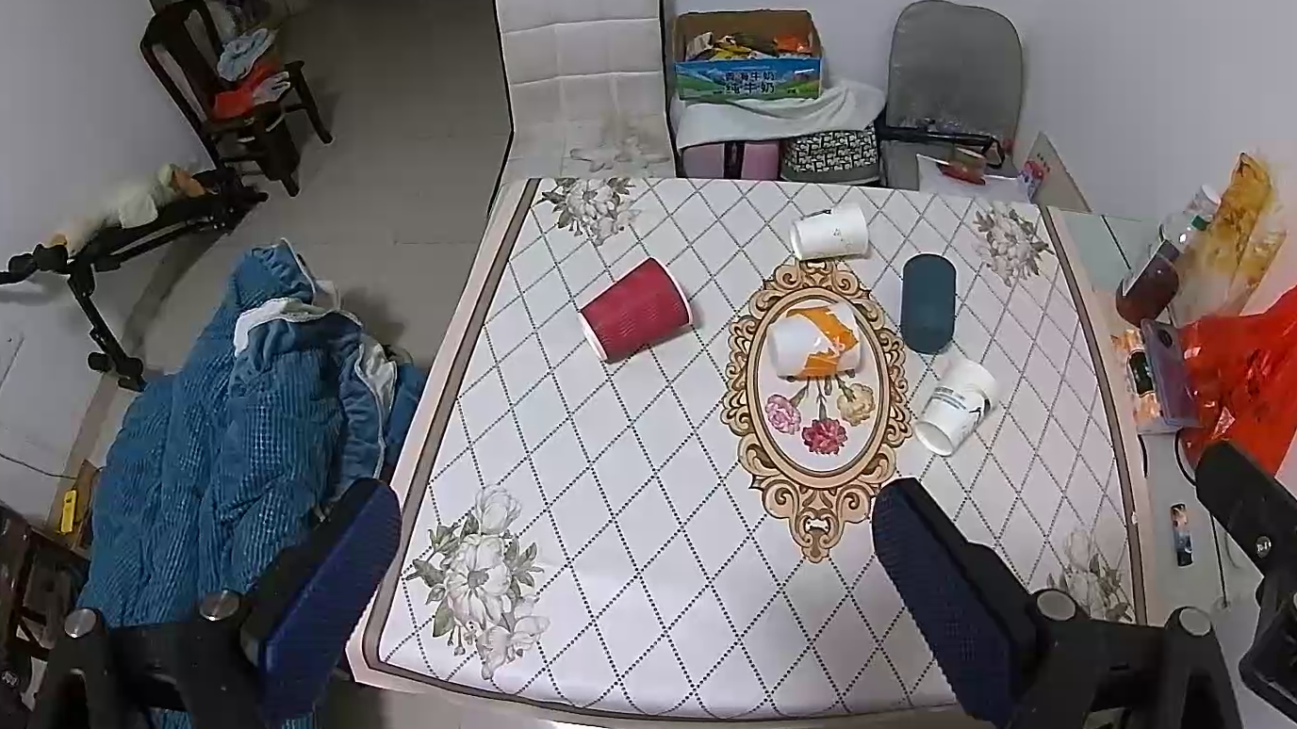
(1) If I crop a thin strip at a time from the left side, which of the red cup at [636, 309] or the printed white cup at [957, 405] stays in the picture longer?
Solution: the printed white cup
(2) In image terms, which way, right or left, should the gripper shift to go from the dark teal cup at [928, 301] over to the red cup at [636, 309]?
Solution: left
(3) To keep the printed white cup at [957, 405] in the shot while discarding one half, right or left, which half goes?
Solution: left
